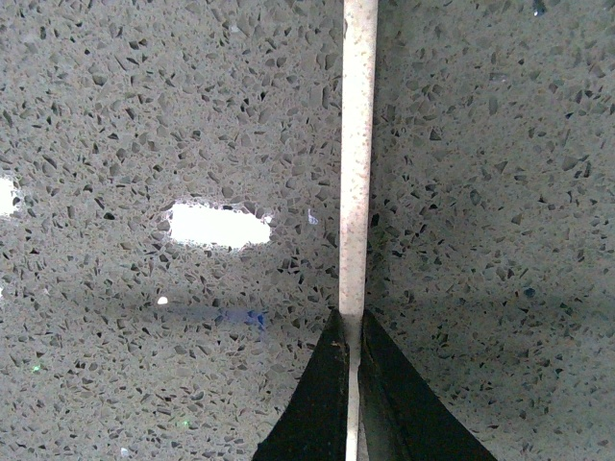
**Question:** At what distance from the camera does the surface at <362, 254> appear? Roughly is fine.
**Answer:** Estimated at 94 mm.

**Question:** Is the surface at <510, 424> more in the foreground than the surface at <468, 144>? Write 1 for yes and 0 for no.
**Answer:** 0

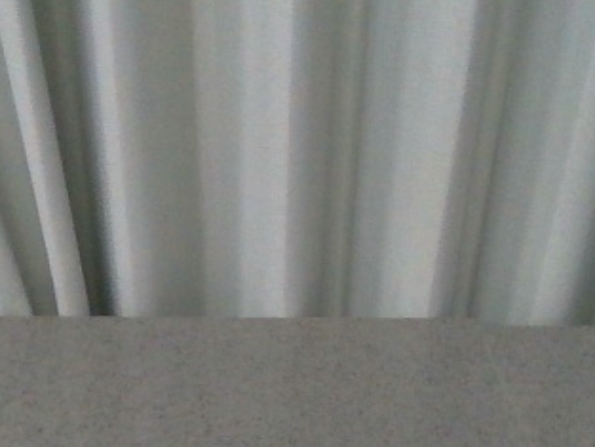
**Question:** At what distance from the camera does the surface at <396, 227> appear? Roughly is fine.
**Answer:** Estimated at 694 mm.

**Question:** Is the surface at <521, 193> more in the foreground than the surface at <113, 31>? Write 1 for yes and 0 for no.
**Answer:** 0

